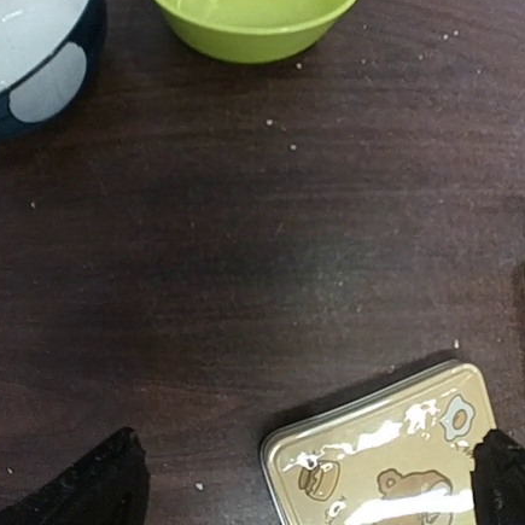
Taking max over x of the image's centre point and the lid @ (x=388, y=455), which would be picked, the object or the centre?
The object
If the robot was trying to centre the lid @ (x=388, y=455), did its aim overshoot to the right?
No
